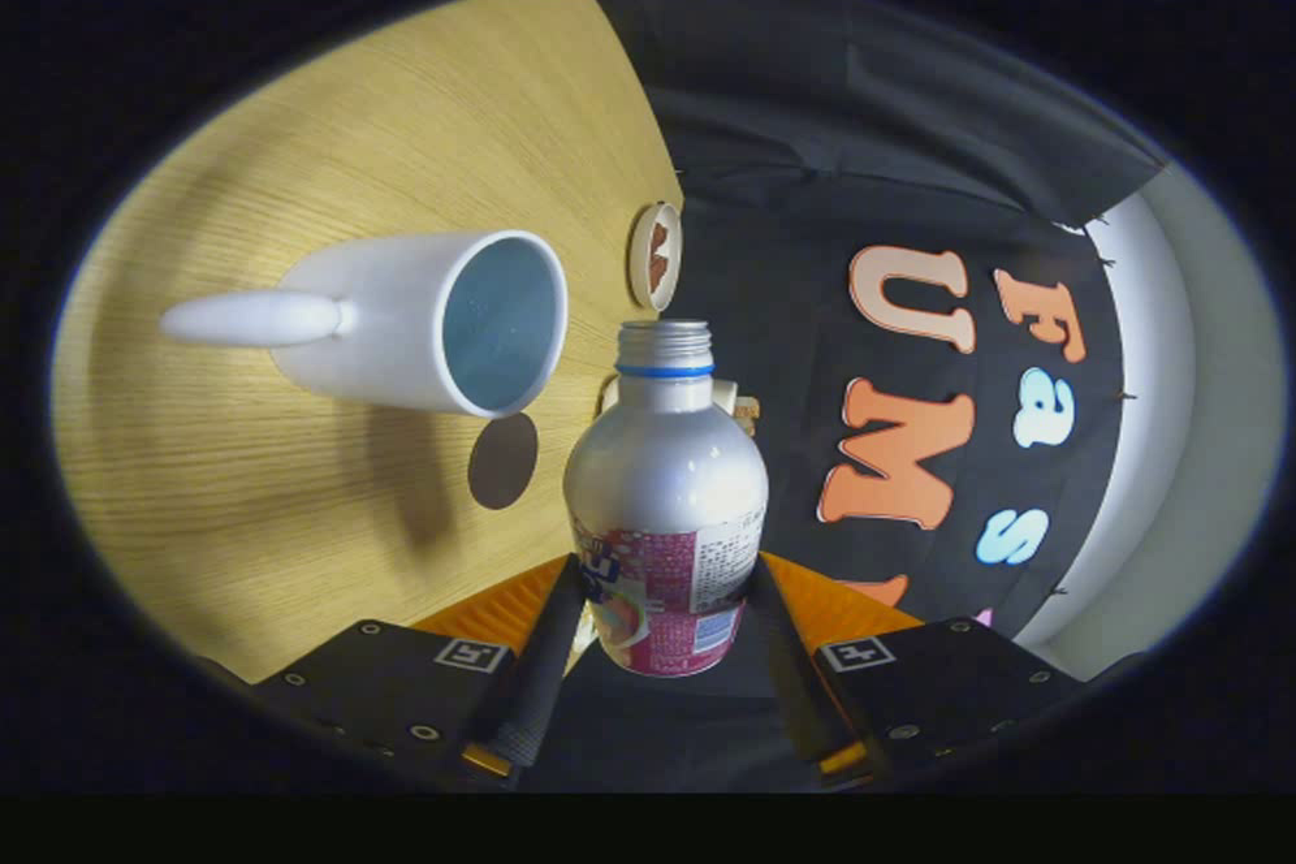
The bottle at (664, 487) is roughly 5.9 centimeters across.
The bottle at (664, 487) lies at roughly 10.5 centimeters from the camera.
